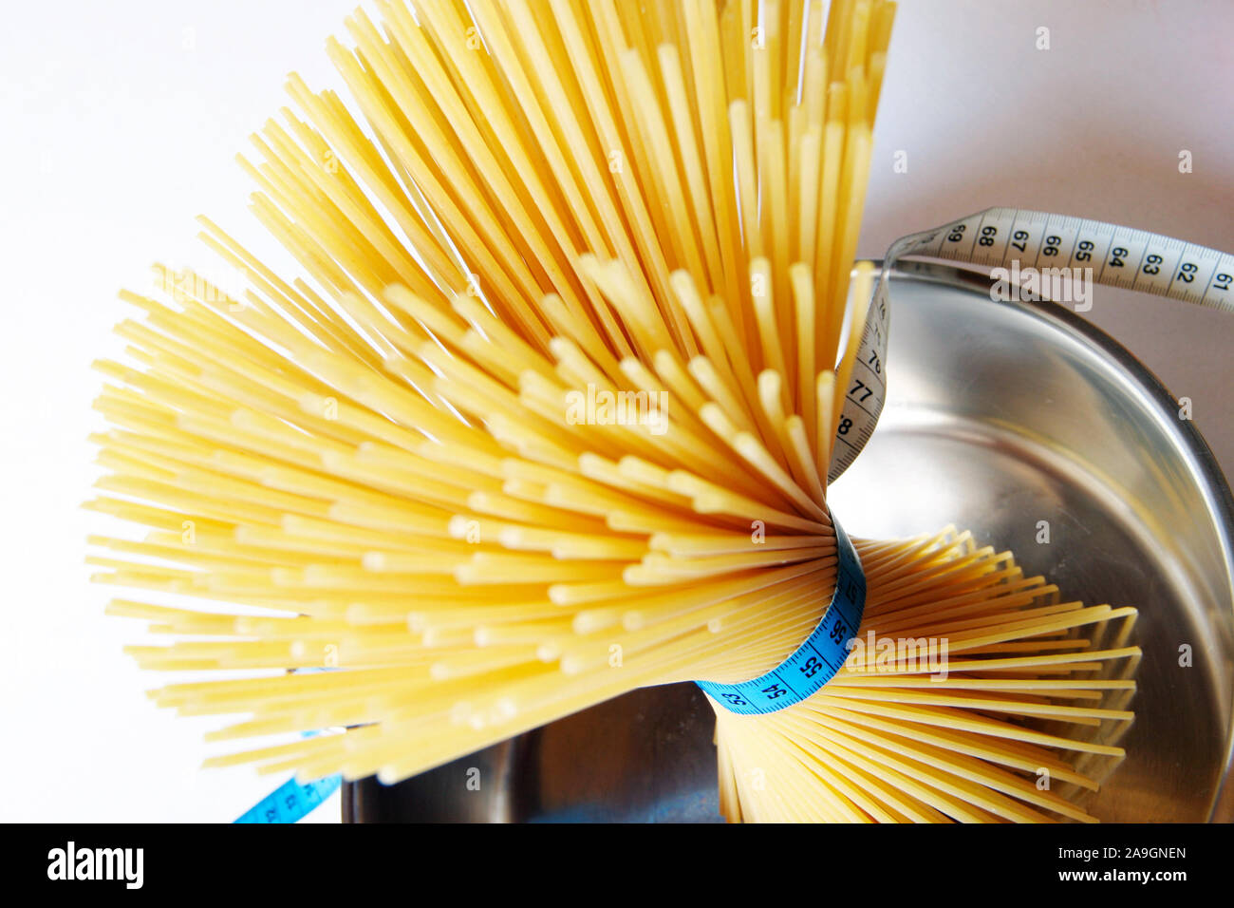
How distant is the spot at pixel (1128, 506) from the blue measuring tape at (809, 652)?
6.3 in

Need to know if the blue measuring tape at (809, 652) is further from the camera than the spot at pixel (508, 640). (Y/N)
Y

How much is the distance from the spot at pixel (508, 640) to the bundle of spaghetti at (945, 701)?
5.4 in

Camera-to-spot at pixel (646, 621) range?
13.6 in

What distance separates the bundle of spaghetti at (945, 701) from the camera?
16.6 in

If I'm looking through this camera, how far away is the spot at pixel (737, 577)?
14.8 in

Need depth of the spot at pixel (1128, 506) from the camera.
20.3 in

